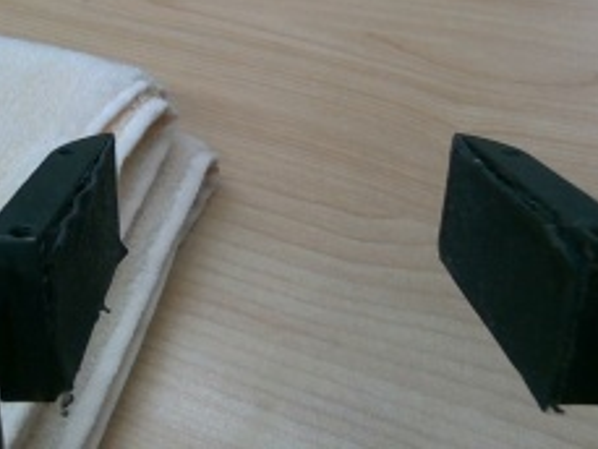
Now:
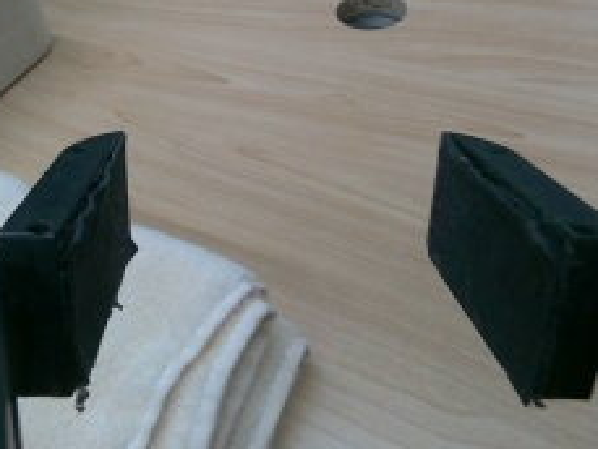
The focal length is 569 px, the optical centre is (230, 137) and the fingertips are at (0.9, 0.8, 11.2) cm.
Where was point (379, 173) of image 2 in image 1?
[299, 13]
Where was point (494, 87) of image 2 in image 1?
out of view
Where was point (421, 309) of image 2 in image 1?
[337, 128]
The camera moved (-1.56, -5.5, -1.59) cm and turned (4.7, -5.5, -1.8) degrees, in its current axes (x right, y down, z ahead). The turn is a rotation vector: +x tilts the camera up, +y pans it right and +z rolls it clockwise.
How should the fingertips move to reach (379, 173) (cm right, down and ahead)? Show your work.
Match in image 1: (299, 13)
Lens distortion: small
Without the rotation = (299, 13) rotated by (-4.7, 5.5, 1.8) degrees = (357, 63)
Disparity in y = 63 - 173 = -110 px
Pixels from centre = 63 - 137 = -74 px
Depth = (focal length × move down - pixels from centre × move ahead) / disparity = (569 × (-5.5) - (-74) × (-1.59)) / (-110) = (-3129.5 - 117.66) / (-110) = -3247.16 / (-110) = 29.5 cm
Right of the camera = (x - centre x) × depth / focal length = (379 - 230) × 29.5 / 569 = 7.7 cm
Down from the camera = (y - centre y) × depth / focal length = (173 - 137) × 29.5 / 569 = 1.9 cm
Offset = (right, down, depth) - fingertips = (7.7, 1.9, 29.5) - (0.9, 0.8, 11.2) = (6.8, 1.1, 18.3) cm
Between the fingers? no
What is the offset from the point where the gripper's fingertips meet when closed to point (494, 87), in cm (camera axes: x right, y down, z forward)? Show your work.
Match in image 1: out of view, so can't triangulate
Estimated depth ≈ 32.5 cm
Right of the camera = (x - centre x) × depth / focal length = (494 - 230) × 32.5 / 569 = 15.1 cm
Down from the camera = (y - centre y) × depth / focal length = (87 - 137) × 32.5 / 569 = -2.9 cm
Offset = (right, down, depth) - fingertips = (15.1, -2.9, 32.5) - (0.9, 0.8, 11.2) = (14.2, -3.7, 21.3) cm
Between the fingers? no
